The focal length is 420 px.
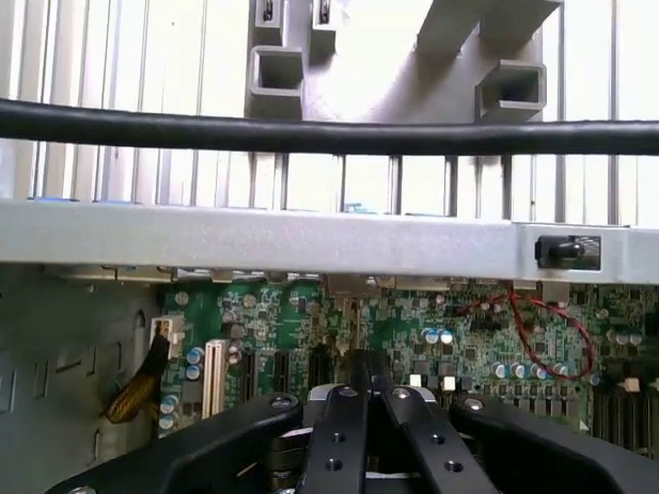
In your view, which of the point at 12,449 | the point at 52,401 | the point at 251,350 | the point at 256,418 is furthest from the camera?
the point at 251,350

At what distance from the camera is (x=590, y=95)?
1.000ft

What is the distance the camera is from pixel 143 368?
0.643 ft

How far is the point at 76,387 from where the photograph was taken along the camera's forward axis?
18.0 cm

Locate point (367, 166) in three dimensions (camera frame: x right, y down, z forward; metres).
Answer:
(0.027, -0.055, 0.291)

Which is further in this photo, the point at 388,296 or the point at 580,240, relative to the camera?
the point at 388,296

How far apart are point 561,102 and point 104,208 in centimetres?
31.3

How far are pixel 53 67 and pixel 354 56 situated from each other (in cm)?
20.3

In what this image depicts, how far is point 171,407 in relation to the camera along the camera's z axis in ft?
0.818

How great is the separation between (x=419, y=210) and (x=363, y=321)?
87 mm

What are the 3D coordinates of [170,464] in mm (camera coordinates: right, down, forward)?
(-31, 42, 81)

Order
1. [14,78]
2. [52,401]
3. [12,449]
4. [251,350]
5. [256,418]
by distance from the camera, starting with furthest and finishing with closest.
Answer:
1. [14,78]
2. [251,350]
3. [52,401]
4. [12,449]
5. [256,418]

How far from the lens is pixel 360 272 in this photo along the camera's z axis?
11.5 cm

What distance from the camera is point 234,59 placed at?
29.1 centimetres

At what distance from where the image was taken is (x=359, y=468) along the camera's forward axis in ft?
0.255

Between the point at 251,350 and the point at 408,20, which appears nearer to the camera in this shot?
the point at 251,350

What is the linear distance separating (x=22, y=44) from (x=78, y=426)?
0.256 meters

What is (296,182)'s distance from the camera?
0.941 feet

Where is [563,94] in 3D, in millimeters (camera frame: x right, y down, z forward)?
(170, -111, 304)

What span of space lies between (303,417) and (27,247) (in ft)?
0.280

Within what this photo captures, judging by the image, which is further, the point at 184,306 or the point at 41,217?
the point at 184,306

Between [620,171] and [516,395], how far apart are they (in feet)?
0.590

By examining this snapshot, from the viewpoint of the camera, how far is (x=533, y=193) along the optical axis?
29.7 centimetres
